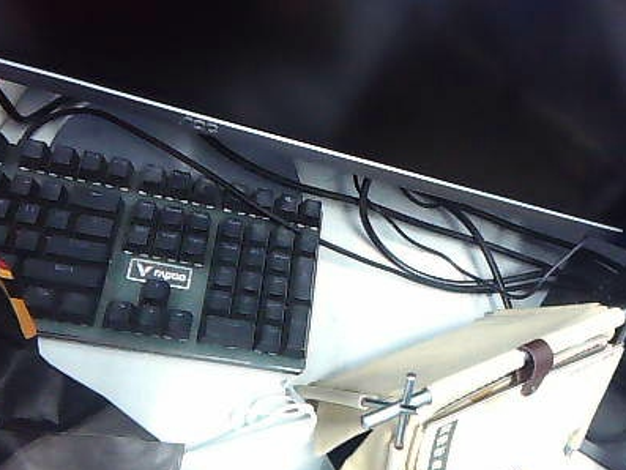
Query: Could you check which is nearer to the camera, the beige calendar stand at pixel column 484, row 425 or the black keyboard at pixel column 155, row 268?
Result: beige calendar stand
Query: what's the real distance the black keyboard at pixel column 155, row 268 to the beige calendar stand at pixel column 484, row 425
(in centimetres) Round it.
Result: 25
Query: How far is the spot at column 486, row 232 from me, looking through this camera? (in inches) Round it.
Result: 26
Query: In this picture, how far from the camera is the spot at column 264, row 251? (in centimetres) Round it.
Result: 54
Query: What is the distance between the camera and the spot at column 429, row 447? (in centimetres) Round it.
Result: 43
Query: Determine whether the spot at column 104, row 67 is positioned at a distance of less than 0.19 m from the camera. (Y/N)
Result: N
